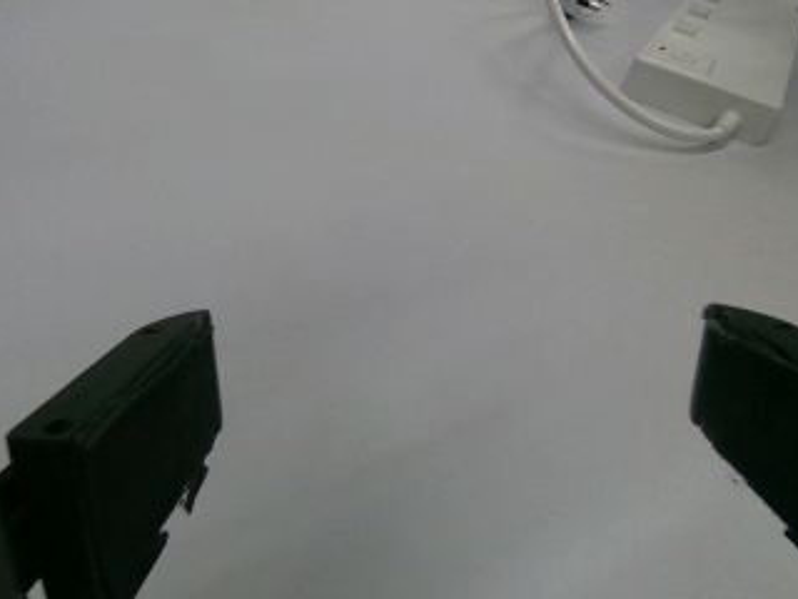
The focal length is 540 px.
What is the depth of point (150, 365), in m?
0.074
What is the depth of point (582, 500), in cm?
16.2
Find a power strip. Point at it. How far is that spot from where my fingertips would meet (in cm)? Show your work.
Where the fingertips would meet: at (445, 335), depth ≈ 11.4 cm
Power strip: at (711, 66), depth ≈ 32.8 cm
Forward = object depth - fingertip depth = 32.8 - 11.4 = 21.4 cm
Right of the fingertips ≈ 18.1 cm
Down from the fingertips ≈ -15.0 cm
Straight-line distance = √(forward² + right² + down²) = √(21.4² + 18.1² + (-15.0)²) = 31.8 cm
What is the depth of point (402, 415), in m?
0.174
